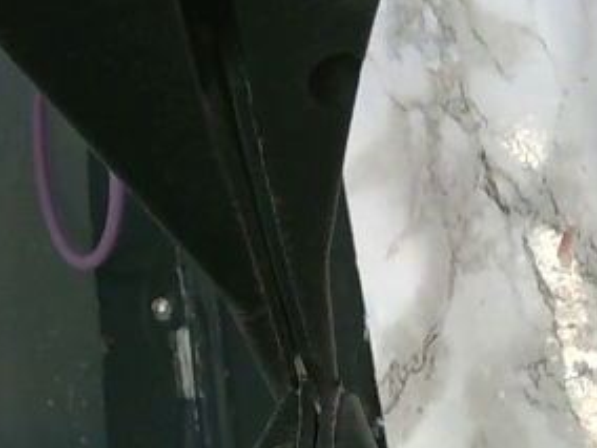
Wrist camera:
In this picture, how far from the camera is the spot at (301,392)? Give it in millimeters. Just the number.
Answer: 139
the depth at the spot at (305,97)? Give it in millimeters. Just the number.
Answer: 115
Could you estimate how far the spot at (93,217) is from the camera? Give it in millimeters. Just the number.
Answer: 471
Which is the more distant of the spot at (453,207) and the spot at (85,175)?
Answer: spot at (85,175)
